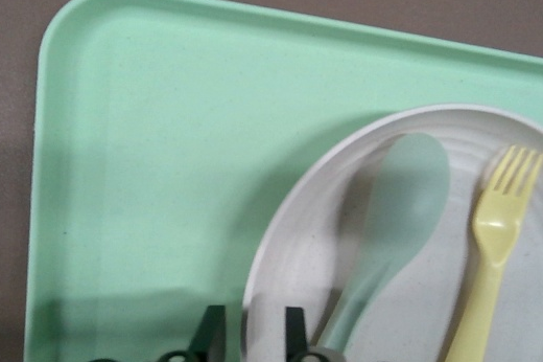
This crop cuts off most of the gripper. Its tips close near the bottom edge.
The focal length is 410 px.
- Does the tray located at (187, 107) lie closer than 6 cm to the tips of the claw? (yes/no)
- No
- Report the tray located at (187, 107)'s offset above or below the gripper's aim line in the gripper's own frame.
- Up by 9.8 cm
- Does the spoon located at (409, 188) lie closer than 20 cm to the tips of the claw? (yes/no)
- Yes
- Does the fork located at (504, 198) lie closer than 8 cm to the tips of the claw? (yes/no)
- No
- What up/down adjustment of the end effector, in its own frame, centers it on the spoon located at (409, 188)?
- Up by 6.3 cm
